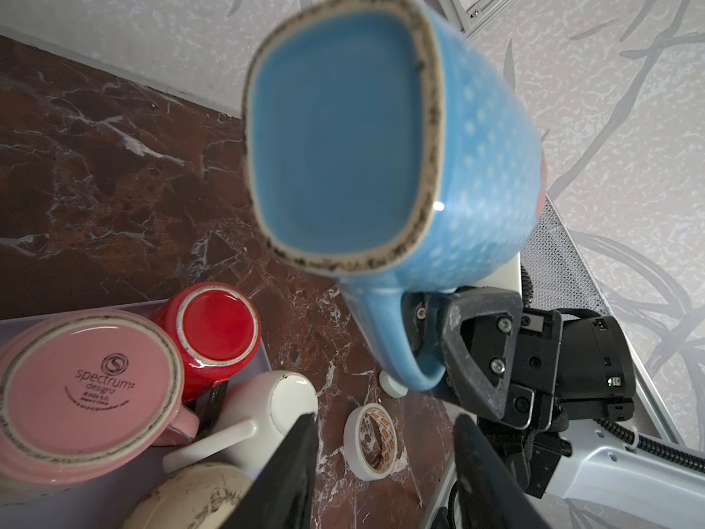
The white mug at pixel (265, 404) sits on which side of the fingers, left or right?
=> That's left.
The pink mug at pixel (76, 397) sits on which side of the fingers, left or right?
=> That's left.
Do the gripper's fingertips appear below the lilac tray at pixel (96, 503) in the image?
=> No.
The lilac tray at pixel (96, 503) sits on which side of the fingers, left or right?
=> That's left.
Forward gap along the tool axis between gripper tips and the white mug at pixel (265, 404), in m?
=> I'd say 0.114 m.
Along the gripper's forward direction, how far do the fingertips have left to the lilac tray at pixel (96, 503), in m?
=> Around 0.064 m forward.
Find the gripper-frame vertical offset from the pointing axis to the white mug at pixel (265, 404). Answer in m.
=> You'd move 0.125 m down.
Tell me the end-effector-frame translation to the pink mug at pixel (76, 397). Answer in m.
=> Go 0.165 m left, 0.043 m down and 0.052 m forward.
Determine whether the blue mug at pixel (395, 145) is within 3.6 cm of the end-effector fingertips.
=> no
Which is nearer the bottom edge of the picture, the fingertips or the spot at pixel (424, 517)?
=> The spot at pixel (424, 517) is nearer the bottom of the picture than the fingertips.
